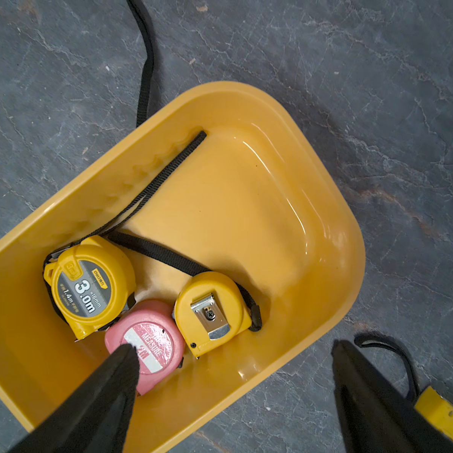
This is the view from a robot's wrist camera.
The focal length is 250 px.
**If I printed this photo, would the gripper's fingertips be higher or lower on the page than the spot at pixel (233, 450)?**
higher

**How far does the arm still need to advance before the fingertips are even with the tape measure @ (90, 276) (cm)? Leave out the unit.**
9.0

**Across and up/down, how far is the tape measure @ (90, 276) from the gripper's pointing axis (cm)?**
10.8 left, then 3.2 down

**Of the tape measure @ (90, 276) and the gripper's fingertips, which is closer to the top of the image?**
the tape measure @ (90, 276)

